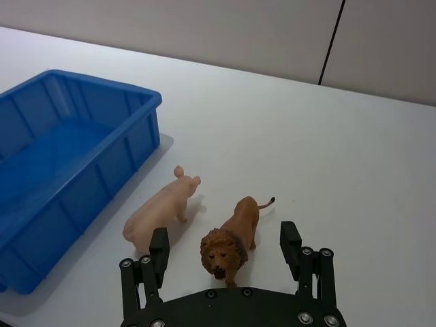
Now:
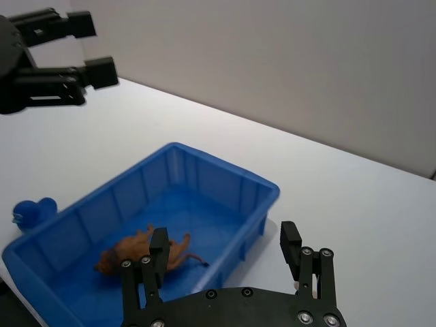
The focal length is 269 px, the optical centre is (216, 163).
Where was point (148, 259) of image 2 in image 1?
on the gripper
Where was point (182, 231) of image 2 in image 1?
[74, 157]
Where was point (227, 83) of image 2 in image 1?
[120, 16]
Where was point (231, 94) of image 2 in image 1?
[128, 28]
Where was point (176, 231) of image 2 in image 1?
[67, 159]
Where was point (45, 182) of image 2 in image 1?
out of view
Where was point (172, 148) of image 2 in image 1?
[50, 76]
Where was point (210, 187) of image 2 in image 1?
[100, 113]
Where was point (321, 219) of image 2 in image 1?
[216, 128]
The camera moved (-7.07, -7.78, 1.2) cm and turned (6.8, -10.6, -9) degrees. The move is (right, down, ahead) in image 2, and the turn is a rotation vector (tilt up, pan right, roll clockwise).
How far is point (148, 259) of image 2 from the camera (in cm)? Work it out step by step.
Match in image 1: it moves with the camera, so can't triangulate
Depth ≈ 14.8 cm
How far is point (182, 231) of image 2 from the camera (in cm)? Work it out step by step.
Match in image 1: (74, 157)
Lens distortion: small
Without the rotation = (74, 157) rotated by (-6.8, 10.6, 9) degrees = (132, 171)
Parallax in y = 171 - 231 = -60 px
Pixels from centre = 171 - 163 = 8 px
Depth = (focal length * move down - pixels from centre * move ahead) / parallax = (269 * (-7.78) - 8 * 1.2) / (-60) = (-2092.82 - 9.6) / (-60) = -2102.42 / (-60) = 35.0 cm
